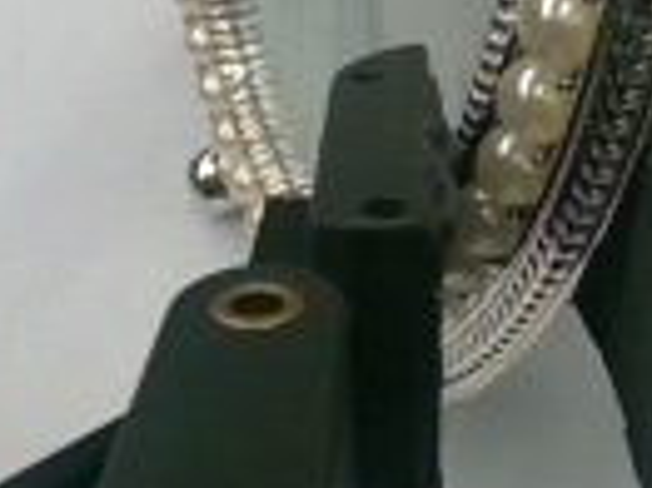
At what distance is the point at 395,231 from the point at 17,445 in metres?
0.118

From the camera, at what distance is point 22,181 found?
21.8 centimetres

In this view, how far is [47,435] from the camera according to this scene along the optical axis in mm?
180

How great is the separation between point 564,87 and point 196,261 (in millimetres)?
114

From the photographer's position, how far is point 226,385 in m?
0.070

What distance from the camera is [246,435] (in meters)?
0.066

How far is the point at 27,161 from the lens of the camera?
0.726 ft

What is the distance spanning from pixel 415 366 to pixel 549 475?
0.237 ft

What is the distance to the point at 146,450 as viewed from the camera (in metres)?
0.065

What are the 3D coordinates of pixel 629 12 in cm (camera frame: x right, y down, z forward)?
(2.3, -1.8, 8.1)

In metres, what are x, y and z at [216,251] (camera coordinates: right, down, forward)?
(-0.018, 0.001, 0.192)

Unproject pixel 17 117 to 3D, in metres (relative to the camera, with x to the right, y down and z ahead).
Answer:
(-0.063, -0.027, 0.231)

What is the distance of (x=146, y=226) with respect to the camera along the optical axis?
0.201 metres

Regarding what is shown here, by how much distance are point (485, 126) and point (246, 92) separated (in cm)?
8.4

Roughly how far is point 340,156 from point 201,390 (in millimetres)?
29

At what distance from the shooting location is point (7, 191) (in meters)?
0.218

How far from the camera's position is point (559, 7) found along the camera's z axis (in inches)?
3.32

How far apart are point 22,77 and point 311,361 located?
18.3 cm
